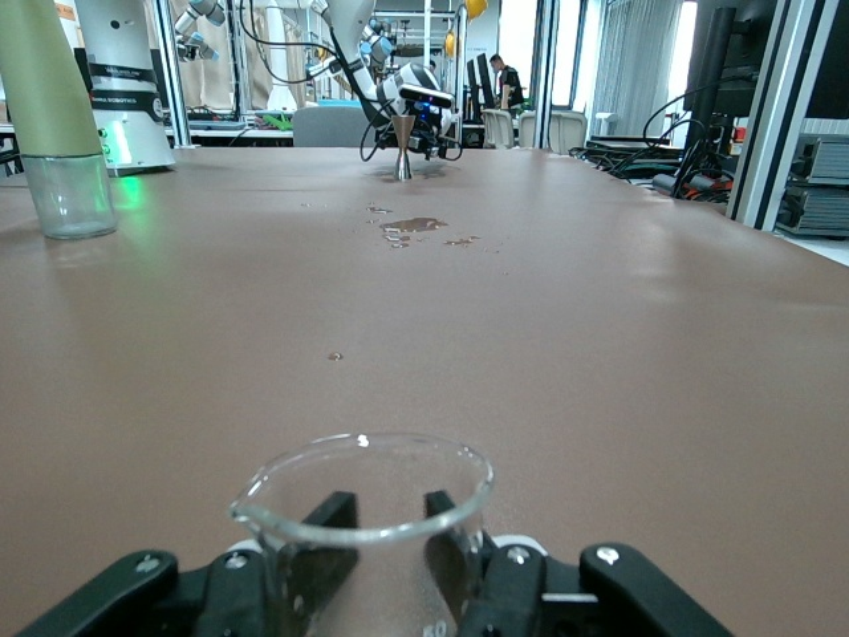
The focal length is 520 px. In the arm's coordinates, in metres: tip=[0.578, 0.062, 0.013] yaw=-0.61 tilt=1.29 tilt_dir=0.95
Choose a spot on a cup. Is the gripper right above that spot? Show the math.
Cup: at (414, 496)
Going straight down, the gripper lands at: (393, 507)
Error right in the image: about 0.007 m
Error up in the image: about 0.001 m
Image right, in the arm's axes = (cos(yaw), sin(yaw)) = (cos(-0.61), sin(-0.61)) = (0.820, -0.573)
Image up, in the arm's axes = (-sin(yaw), cos(yaw)) = (0.573, 0.820)
Move = error right * image right + error up * image up = 0.007 * (0.820, -0.573) + 0.001 * (0.573, 0.820) = (0.006, -0.003) m
Goal = tip + move = (0.578, 0.062) + (0.006, -0.003) = (0.584, 0.059) m
Length of the move = sqrt(0.006^2 + (-0.003)^2) = 0.007 m
Lined up (within 0.02 m)? 0.007 < 0.02, so yes
